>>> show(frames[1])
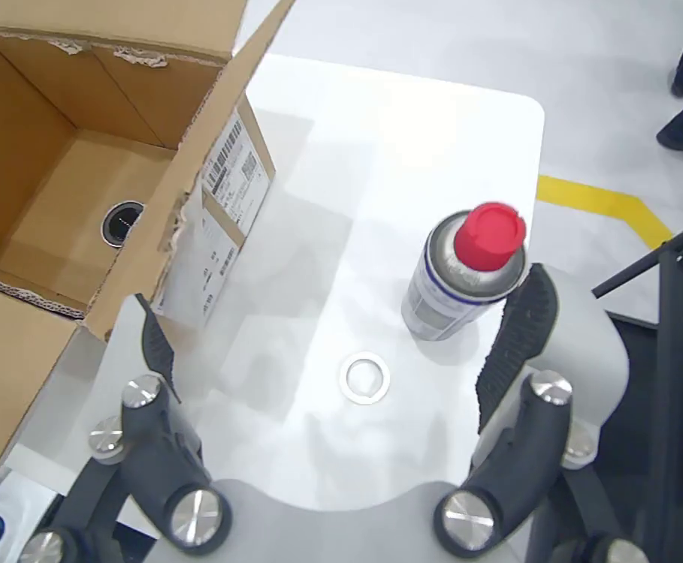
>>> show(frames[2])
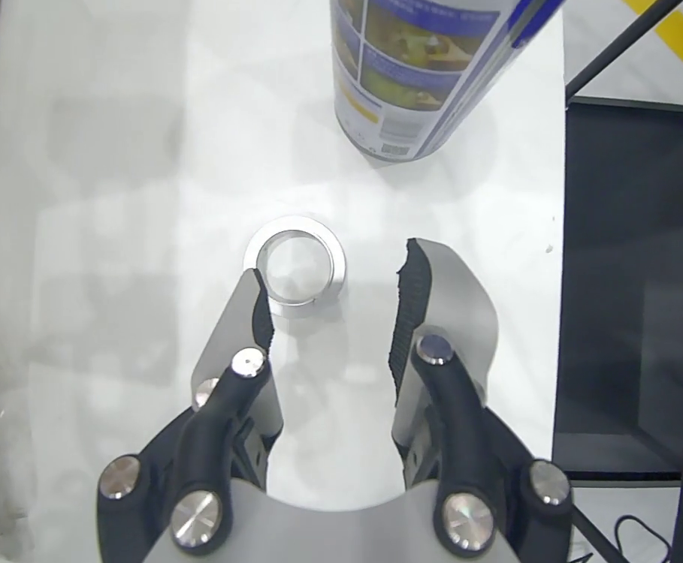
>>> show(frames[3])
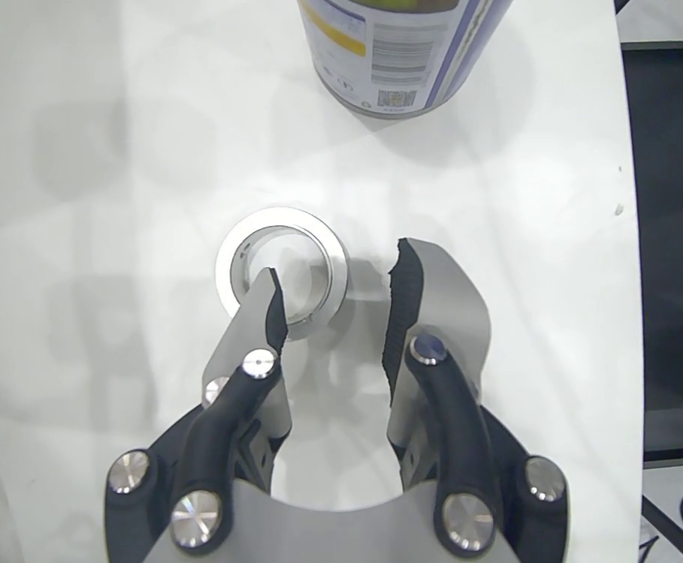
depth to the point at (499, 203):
5 in
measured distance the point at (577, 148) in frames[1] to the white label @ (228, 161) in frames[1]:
46 in
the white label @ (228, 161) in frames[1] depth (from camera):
13 in
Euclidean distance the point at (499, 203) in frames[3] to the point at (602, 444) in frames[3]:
4 in
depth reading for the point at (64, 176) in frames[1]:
18 in
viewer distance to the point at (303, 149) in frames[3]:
5 in
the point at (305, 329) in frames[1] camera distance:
15 in
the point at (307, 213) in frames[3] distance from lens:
5 in
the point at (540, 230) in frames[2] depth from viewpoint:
7 in
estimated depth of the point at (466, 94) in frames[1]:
18 in
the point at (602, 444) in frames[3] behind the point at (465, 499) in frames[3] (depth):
3 in
